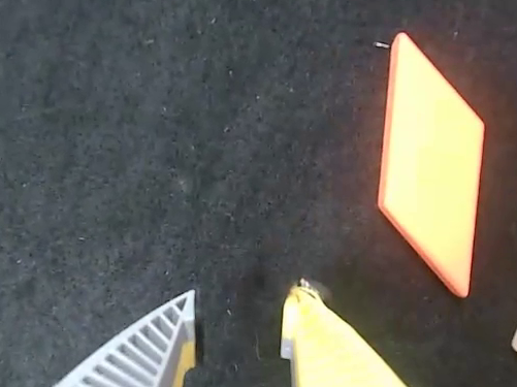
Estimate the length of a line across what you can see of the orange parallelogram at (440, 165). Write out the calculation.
Actual span ≈ 2.6 cm
Endpoints: (382, 160), (479, 169)
Span in pixels = √((479 − 382)² + (169 − 160)²) = 97 px
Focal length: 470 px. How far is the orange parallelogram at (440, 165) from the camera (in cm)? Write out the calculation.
Depth = focal length × actual span ÷ span in pixels = 470 × 2.6 ÷ 97 = 12.6 cm
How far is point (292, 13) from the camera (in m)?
0.136
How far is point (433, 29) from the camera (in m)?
0.133
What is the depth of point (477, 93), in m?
0.133
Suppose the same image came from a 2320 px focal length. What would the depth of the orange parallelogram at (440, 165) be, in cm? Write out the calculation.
Depth = focal length × actual span ÷ span in pixels = 2320 × 2.6 ÷ 97 = 62.2 cm
